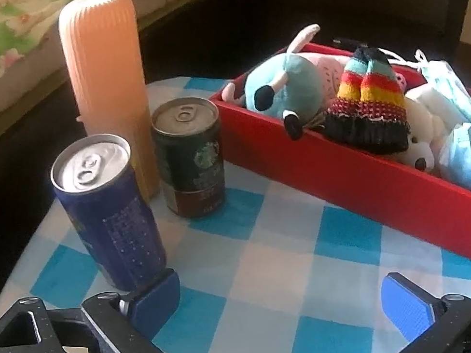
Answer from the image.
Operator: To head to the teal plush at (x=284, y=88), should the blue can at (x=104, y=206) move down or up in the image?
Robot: up
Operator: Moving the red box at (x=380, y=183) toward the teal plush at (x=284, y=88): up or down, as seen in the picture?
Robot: up
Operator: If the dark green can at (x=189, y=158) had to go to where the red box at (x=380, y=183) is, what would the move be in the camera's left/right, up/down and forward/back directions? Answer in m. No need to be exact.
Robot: right by 0.15 m, down by 0.02 m and forward by 0.02 m
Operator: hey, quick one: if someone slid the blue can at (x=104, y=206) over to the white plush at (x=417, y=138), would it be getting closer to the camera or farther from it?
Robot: farther
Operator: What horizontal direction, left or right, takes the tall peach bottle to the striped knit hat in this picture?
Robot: right
